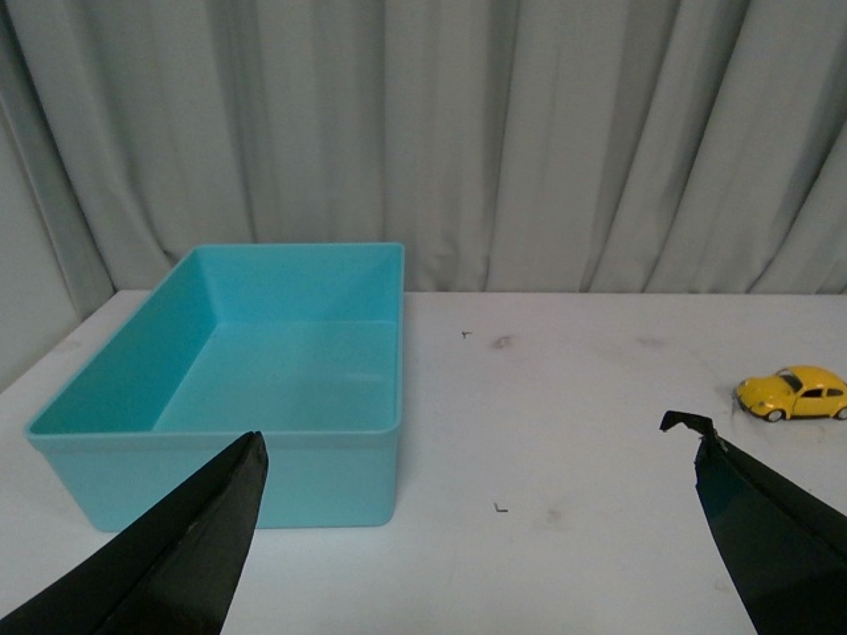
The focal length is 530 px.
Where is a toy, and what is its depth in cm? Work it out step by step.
Location: (798, 390)
Edge pixels: (789, 367), (791, 417)
Size in pixels = √((791 - 789)² + (417 - 367)²) = 50 px
True size ≈ 4.6 cm
Distance = focal length · true size / size in pixels = 530 · 4.6 / 50 = 48.8 cm
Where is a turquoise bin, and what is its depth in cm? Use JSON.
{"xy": [195, 386], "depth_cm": 52.6}
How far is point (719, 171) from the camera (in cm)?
58.8
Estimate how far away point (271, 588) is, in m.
0.346
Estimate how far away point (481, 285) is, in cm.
66.6
